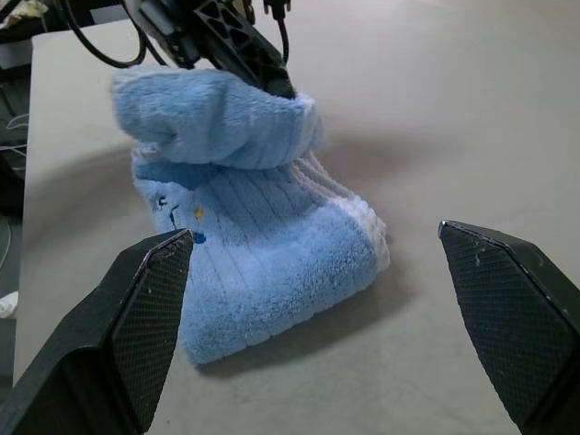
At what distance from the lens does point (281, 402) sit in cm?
15.1

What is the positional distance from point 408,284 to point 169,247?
136 millimetres

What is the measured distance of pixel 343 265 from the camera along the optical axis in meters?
0.166

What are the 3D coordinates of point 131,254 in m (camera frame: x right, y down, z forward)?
(-0.033, 0.008, 0.075)

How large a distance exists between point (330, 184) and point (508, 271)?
150 mm

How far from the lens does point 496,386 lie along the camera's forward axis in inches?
3.04

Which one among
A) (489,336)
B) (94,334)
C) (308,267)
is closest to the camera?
(94,334)

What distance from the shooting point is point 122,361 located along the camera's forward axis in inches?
2.36

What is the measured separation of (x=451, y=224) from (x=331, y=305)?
8.4 cm

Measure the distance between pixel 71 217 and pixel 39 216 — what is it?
0.025 m

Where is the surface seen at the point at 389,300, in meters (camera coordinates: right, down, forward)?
(0.049, 0.041, 0.179)

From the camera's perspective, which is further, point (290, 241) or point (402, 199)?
point (402, 199)

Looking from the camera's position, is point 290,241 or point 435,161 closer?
point 290,241

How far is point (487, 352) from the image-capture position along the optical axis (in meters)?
0.081

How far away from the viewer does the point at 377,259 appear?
17.0 centimetres

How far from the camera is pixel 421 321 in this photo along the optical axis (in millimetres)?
170

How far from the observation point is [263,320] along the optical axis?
0.517 feet

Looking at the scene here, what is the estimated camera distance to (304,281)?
0.536ft

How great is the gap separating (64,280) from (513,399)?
22.3 cm

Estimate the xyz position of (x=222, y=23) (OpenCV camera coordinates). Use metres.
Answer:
(-0.034, -0.098, 0.182)

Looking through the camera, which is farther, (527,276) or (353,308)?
(353,308)

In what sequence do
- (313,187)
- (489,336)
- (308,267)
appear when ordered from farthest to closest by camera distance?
1. (313,187)
2. (308,267)
3. (489,336)

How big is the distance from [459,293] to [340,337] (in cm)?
8.4
